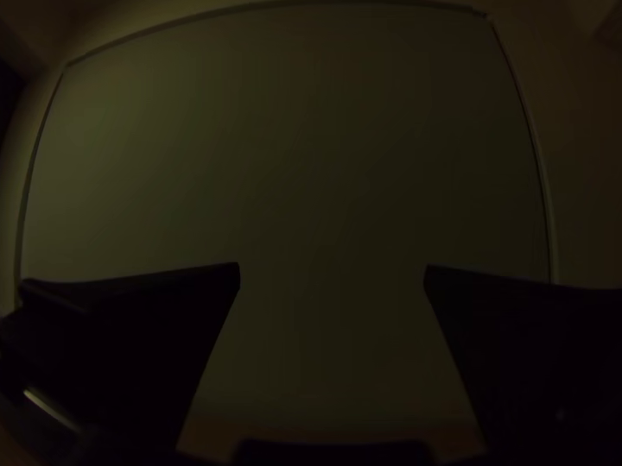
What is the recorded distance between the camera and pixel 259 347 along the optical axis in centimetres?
62.3

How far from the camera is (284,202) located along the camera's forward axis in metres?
0.660

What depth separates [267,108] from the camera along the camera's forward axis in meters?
0.700

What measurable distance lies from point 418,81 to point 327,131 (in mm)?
288

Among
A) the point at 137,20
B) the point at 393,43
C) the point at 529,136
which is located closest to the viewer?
the point at 529,136

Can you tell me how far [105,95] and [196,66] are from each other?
1.264 ft

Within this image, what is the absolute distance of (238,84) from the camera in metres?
0.720

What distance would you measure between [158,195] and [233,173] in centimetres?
21.9

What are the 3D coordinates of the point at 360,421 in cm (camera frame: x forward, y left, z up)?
(57.0, -10.2, -43.4)

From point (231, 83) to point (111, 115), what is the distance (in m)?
0.448

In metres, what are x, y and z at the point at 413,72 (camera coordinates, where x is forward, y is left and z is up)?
(0.675, -0.271, 0.427)

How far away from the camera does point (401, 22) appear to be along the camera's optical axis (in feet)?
2.305

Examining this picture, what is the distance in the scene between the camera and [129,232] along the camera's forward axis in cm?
69.2

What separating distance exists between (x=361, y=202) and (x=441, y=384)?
46.2cm

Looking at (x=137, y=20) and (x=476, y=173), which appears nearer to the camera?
(x=476, y=173)

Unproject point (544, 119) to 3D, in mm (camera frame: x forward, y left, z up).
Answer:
(597, -657, 301)

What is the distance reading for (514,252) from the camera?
1.928 feet

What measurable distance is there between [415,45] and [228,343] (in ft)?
3.048

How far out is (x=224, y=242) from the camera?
0.664 meters

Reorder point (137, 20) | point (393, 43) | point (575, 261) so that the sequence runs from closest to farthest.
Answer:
point (575, 261) → point (393, 43) → point (137, 20)

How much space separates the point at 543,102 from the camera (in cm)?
60.3

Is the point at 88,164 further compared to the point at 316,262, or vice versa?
the point at 88,164
